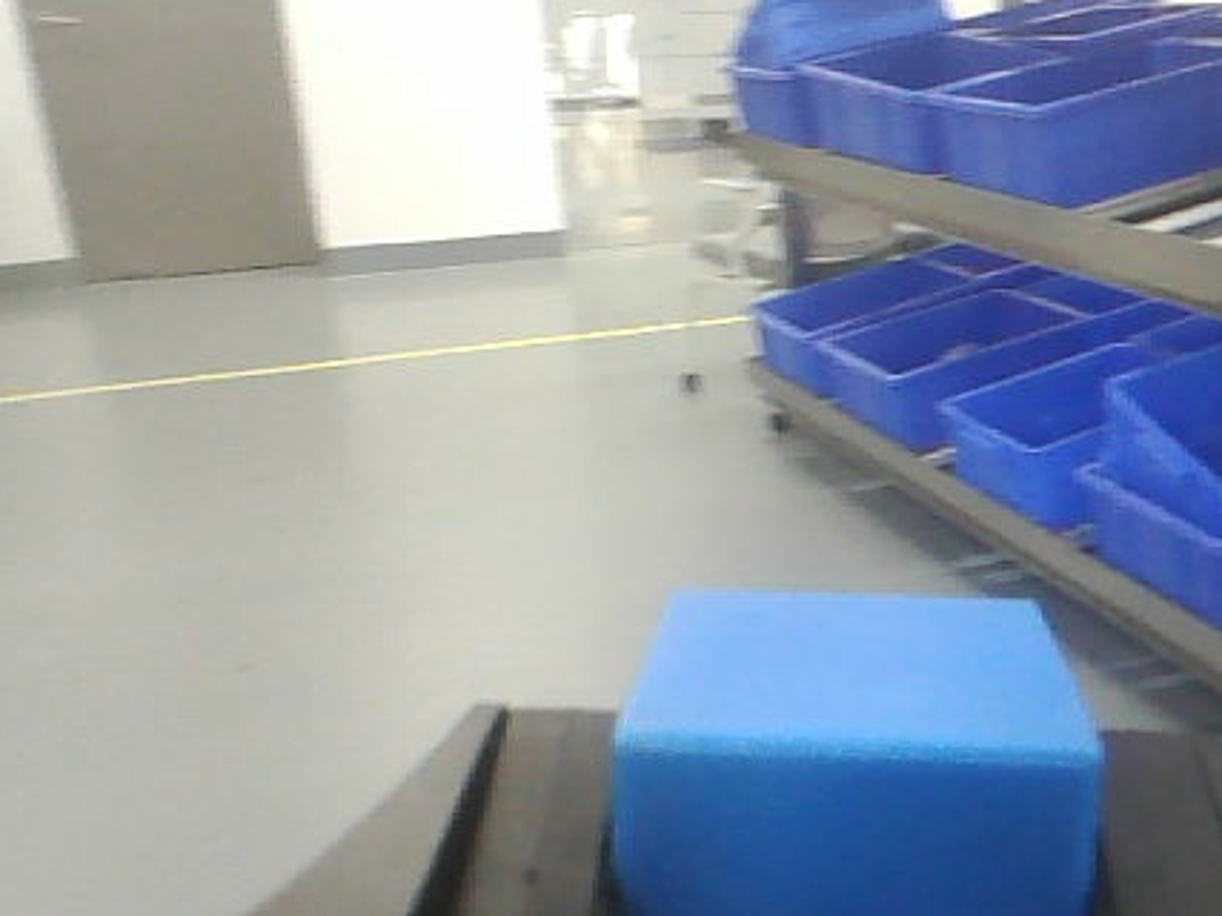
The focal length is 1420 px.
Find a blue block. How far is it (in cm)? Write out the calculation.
Position in the image: (857, 780)
Edge pixels: (617, 870), (1089, 886)
Apparent size = √((1089 - 617)² + (886 - 870)²) = 472 px
Real size ≈ 3.2 cm
Depth = focal length × real size / apparent size = 1420 × 3.2 / 472 = 9.6 cm
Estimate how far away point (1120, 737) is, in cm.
10.8
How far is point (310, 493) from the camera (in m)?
3.167
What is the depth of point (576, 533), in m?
2.889
